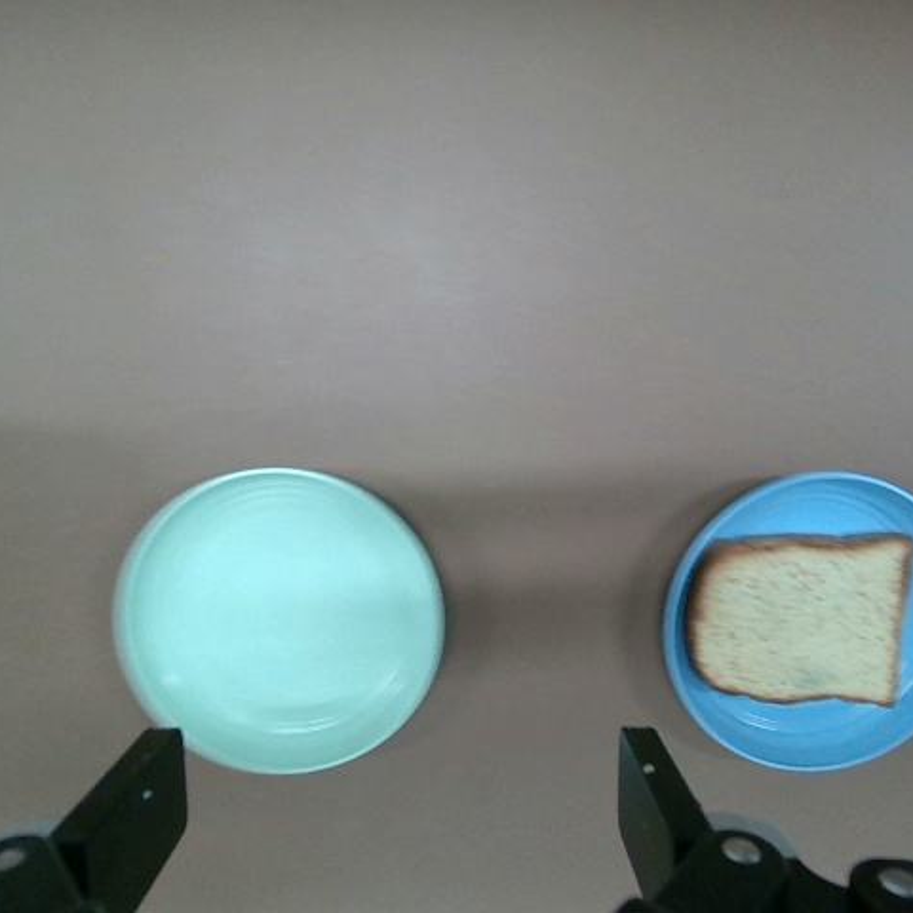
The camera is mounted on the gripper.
Question: Pushing the blue plate at (815, 733) rightward: does that bring it nearer the image centre?
Answer: no

Question: Of the two sideways gaps around the blue plate at (815, 733), is the gap to the left border the smaller one?
Answer: no

